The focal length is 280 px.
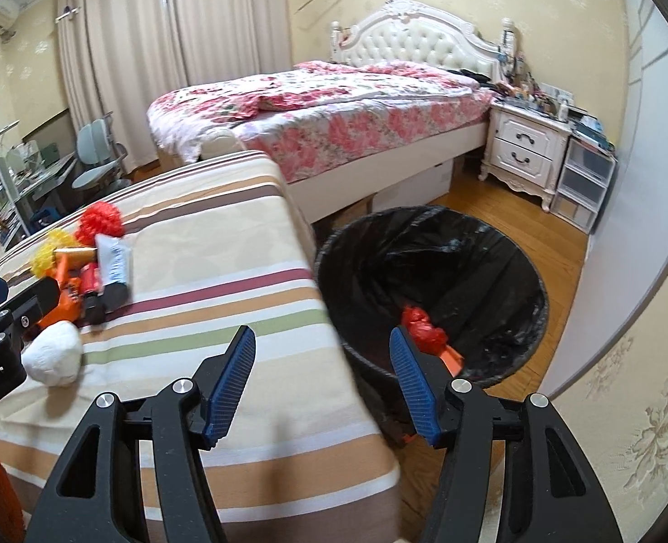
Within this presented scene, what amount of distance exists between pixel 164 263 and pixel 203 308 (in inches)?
3.00

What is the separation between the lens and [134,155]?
6.728 ft

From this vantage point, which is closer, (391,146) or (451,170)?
(391,146)

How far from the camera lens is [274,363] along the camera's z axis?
14.9 centimetres

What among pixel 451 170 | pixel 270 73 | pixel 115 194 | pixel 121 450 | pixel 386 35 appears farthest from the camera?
pixel 270 73

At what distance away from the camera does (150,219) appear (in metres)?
0.27

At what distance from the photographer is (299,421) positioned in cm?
12.5

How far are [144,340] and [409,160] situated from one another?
3.710ft

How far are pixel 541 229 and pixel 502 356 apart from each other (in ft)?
4.59

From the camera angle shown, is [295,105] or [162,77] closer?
[295,105]

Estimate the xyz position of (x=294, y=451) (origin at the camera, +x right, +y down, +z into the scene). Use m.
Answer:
(-0.018, 0.086, 0.113)

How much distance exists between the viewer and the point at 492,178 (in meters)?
1.61

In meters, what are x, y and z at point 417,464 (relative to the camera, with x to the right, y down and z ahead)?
(0.215, 0.489, 0.564)

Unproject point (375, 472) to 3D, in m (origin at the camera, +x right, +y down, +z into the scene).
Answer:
(0.020, 0.095, 0.106)

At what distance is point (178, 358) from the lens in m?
0.15

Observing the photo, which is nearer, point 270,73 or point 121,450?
point 121,450

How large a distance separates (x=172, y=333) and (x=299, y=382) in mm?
92

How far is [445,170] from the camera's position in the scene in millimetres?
1334

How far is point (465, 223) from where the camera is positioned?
350 mm

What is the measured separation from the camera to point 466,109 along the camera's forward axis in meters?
1.13

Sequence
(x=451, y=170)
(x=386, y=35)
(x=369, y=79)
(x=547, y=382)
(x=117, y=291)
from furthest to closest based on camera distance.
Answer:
(x=386, y=35), (x=451, y=170), (x=369, y=79), (x=547, y=382), (x=117, y=291)

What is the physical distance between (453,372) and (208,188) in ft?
1.25

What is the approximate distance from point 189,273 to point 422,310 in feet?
0.96
